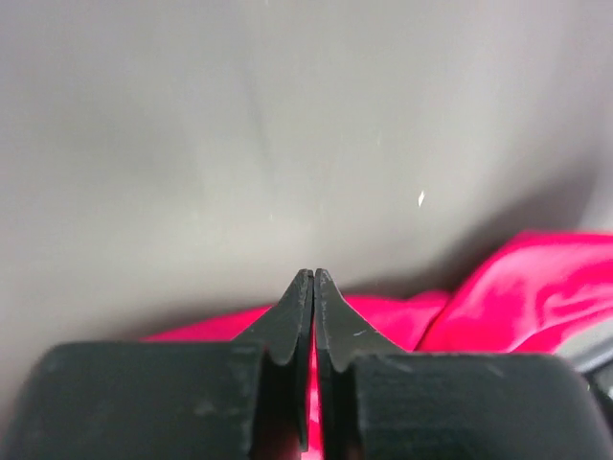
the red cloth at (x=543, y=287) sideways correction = Right 17.0 cm
